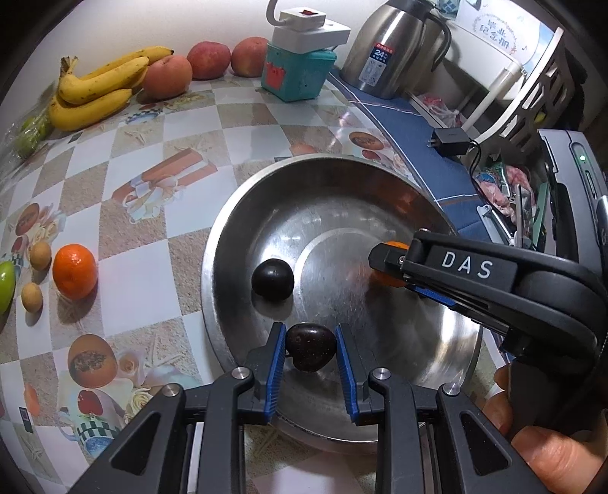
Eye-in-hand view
[request] Is it the teal box seen at column 298, row 74 or the dark plum seen at column 311, row 350 that's closer to the camera?
Options: the teal box | the dark plum
[reply] the dark plum
[request] Find the distance between the black charger seen at column 448, row 141 and the camera.
Options: 46 cm | 30 cm
[reply] 30 cm
[request] How far from the dark plum seen at column 311, row 350 is the wide steel bowl seen at column 223, row 243?
Options: 8 cm | 57 cm | 30 cm | 16 cm
[reply] 8 cm
[request] Say which is more distant from the camera: the spot at column 191, row 326 or the spot at column 197, row 410.
Options: the spot at column 197, row 410 | the spot at column 191, row 326
[reply] the spot at column 191, row 326
[request] The spot at column 132, row 379 and the spot at column 343, row 227: which one is nearer to the camera?
Options: the spot at column 132, row 379 | the spot at column 343, row 227
[reply] the spot at column 132, row 379
